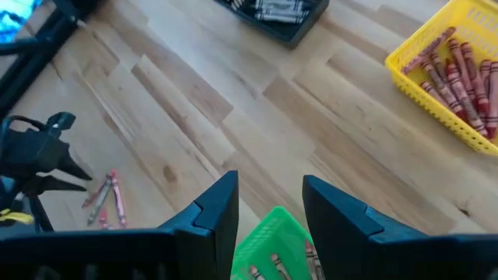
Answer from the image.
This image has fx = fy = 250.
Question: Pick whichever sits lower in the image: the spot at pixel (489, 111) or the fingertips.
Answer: The fingertips.

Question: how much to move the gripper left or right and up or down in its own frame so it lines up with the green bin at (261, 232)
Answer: 0.003 meters to the left, then 0.154 meters down.

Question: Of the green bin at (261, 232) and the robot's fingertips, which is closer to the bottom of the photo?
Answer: The green bin at (261, 232).

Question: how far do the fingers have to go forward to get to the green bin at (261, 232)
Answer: About 0.148 meters.

